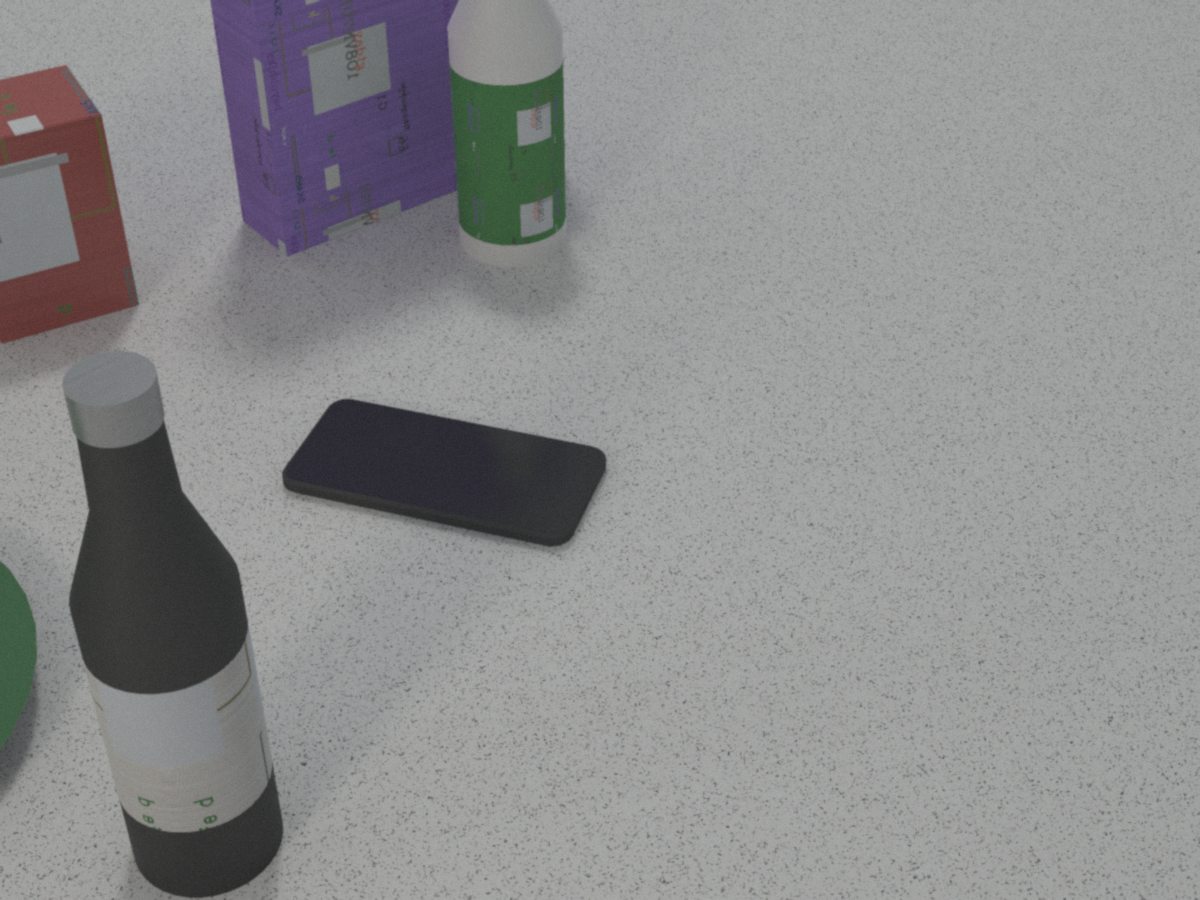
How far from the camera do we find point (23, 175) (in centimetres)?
94.1

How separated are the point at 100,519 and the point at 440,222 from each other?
524 millimetres

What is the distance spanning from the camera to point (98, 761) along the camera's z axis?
0.75m

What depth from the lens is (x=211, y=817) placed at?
671mm

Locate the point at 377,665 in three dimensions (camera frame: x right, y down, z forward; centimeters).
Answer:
(-10.0, 9.6, 79.6)

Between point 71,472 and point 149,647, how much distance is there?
12.50 inches

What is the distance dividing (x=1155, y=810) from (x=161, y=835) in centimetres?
39.9

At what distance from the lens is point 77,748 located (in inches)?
29.85

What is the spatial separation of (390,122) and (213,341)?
175 millimetres

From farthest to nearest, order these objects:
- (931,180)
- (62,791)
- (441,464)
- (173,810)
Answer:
1. (931,180)
2. (441,464)
3. (62,791)
4. (173,810)

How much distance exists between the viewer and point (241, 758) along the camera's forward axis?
66.5 cm

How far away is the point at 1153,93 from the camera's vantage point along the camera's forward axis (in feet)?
4.00

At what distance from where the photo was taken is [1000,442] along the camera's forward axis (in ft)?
3.02

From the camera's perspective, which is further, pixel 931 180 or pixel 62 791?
pixel 931 180

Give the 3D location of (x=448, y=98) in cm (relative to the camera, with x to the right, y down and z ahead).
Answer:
(-9.2, -21.3, 107.7)

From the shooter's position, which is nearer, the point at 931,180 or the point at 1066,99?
the point at 931,180

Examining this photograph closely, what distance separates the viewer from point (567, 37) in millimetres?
1289
